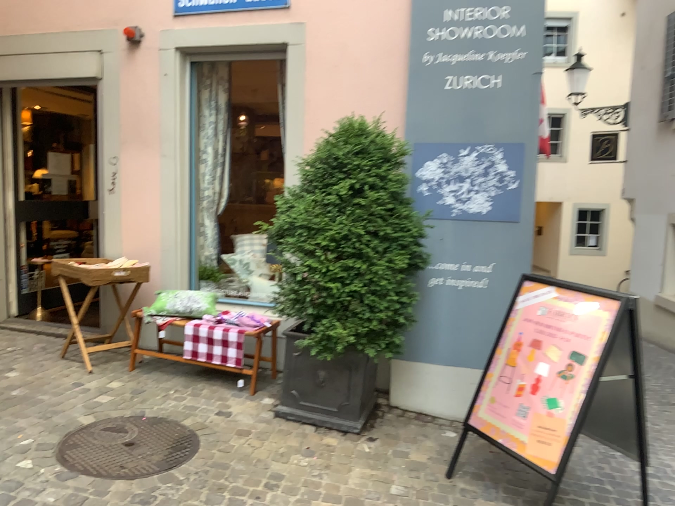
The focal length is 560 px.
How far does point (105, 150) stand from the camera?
4.91 m

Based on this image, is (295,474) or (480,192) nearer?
(295,474)

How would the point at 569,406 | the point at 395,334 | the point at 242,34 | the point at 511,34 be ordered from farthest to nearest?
the point at 242,34 → the point at 511,34 → the point at 395,334 → the point at 569,406

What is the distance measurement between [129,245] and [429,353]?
2.60 m

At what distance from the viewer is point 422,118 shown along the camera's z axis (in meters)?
3.75

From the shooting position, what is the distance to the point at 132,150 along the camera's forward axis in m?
4.59

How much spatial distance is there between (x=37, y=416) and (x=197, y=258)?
203cm

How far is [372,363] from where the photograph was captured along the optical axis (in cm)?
342

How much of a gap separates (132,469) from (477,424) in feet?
5.72

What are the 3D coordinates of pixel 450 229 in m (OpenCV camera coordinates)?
(0.78, -0.16, 3.70)

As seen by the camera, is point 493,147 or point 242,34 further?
point 242,34

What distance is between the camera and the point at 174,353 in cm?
422

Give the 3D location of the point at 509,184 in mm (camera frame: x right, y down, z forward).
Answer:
(1137, -442, 3619)

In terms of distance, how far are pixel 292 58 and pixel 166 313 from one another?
208 centimetres

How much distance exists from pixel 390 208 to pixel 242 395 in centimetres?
165

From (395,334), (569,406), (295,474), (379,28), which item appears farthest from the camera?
(379,28)

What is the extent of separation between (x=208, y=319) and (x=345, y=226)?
1.45m

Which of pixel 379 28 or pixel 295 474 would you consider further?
pixel 379 28

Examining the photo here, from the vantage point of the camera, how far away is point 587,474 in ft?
10.1

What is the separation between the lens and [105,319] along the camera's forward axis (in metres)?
4.76

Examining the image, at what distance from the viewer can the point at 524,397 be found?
2.74 m

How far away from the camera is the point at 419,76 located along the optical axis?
3781 millimetres

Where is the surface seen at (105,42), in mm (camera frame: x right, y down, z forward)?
(-1890, -1763, 4699)
